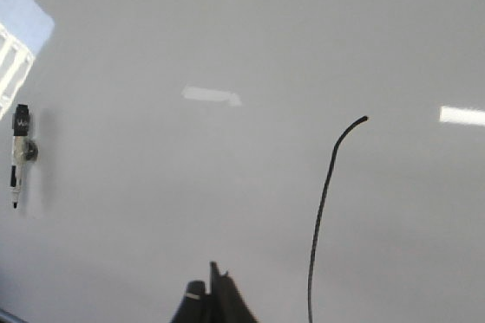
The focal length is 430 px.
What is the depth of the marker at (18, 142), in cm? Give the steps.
Physical span ≈ 14.0 cm
Edges: (13, 207), (22, 105)
Span in pixels = √((22 − 13)² + (207 − 105)²) = 102 px
Depth = focal length × physical span ÷ span in pixels = 430 × 14.0 ÷ 102 = 59.0 cm
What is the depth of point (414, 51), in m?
0.344
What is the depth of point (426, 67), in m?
0.341
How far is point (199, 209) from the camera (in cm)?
46.3
